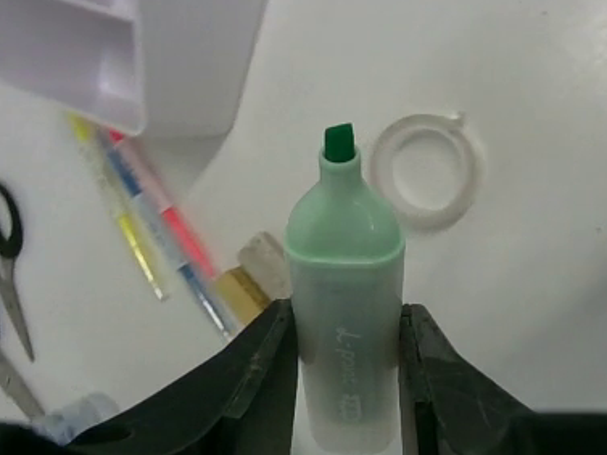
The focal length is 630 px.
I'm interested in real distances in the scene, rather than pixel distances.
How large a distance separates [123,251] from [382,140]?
0.169m

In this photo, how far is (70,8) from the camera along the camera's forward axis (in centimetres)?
33.2

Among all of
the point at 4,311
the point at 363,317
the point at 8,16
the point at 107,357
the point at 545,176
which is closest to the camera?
the point at 363,317

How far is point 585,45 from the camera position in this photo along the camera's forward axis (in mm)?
263

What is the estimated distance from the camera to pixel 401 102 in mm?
300

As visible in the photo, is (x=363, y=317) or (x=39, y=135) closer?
(x=363, y=317)

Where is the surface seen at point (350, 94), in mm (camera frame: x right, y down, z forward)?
(24, -66, 310)

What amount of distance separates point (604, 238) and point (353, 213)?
0.639 feet

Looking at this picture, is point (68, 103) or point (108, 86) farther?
point (108, 86)

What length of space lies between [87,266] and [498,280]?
0.794 feet

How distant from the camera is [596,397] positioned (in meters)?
0.274

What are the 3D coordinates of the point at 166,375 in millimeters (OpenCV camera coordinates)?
(-79, 87, 374)

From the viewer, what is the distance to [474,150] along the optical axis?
11.28 inches

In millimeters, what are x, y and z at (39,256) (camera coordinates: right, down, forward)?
(-161, 18, 405)

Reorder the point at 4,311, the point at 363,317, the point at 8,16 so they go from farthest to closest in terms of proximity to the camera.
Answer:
1. the point at 4,311
2. the point at 8,16
3. the point at 363,317

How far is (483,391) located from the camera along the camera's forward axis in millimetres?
87

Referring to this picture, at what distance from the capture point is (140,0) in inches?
9.65

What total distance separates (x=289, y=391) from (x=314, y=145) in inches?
8.27

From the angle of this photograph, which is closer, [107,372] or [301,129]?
[301,129]

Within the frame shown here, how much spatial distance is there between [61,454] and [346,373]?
0.100 meters

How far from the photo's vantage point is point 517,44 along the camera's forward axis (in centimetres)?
27.5

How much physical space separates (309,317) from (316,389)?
0.024 metres

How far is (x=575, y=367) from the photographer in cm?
27.7
